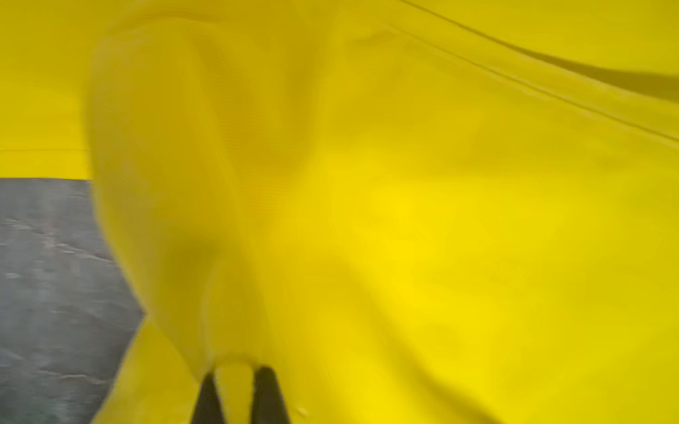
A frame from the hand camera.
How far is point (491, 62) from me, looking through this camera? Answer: About 21.2 cm from the camera.
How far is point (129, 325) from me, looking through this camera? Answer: About 24.1 cm from the camera.
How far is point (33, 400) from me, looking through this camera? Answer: About 24.8 cm from the camera.
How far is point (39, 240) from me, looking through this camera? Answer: About 22.9 cm from the camera.
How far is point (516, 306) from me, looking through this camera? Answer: About 23.0 cm from the camera.
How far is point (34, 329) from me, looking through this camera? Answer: About 23.9 cm from the camera.
